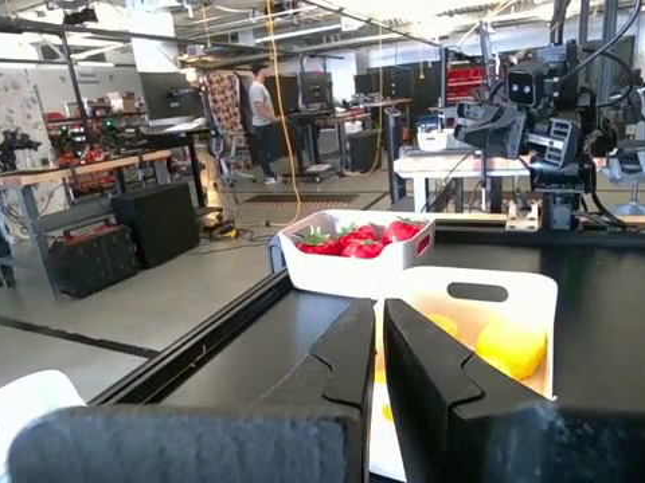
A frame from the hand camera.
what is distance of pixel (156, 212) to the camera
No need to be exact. About 3.59 meters
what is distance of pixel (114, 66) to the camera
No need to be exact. About 4.49 meters
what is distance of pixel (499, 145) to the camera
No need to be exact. About 0.54 meters
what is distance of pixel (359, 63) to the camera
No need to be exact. About 4.64 meters
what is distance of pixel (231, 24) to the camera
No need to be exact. About 4.71 meters
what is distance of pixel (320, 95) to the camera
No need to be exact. About 4.82 meters
